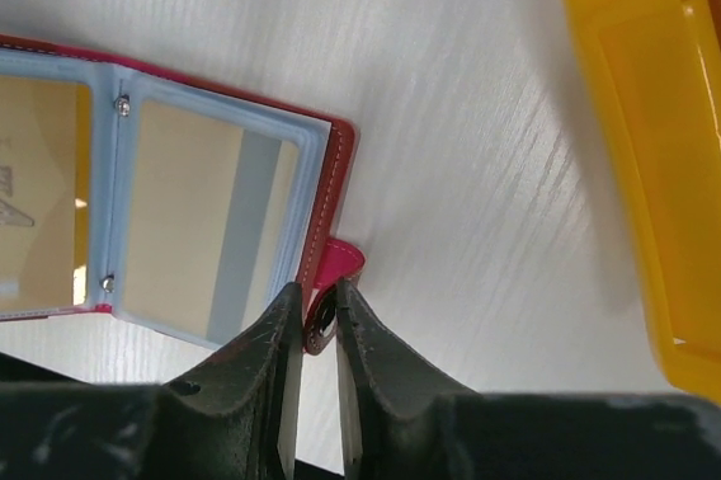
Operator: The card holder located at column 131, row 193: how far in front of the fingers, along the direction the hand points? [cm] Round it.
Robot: 4
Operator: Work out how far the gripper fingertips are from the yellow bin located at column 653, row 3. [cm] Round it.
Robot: 11
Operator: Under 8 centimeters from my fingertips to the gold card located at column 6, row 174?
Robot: No.
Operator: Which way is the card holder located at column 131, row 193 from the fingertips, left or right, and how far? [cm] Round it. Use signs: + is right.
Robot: -7
